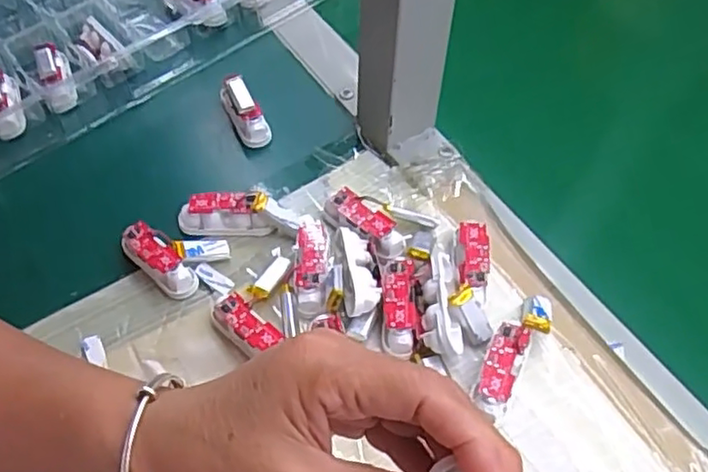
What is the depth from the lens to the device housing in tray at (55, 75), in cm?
48.5
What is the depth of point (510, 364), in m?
0.34
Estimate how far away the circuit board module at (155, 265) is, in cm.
39.6
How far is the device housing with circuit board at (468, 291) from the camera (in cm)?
36.8
